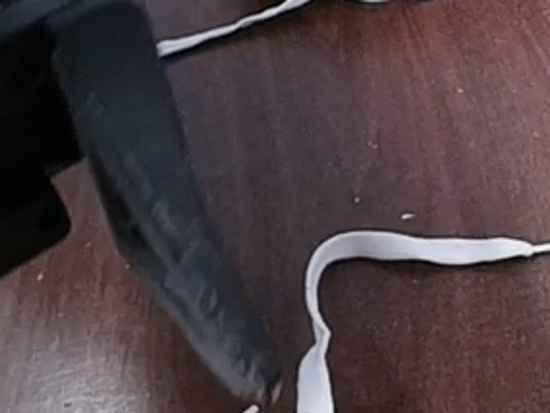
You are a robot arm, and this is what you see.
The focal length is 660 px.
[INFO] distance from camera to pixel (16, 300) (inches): 10
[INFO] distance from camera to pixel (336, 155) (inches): 11
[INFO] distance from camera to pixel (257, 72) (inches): 13
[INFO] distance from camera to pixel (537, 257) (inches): 9
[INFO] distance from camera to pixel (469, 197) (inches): 10
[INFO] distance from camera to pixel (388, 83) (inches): 12
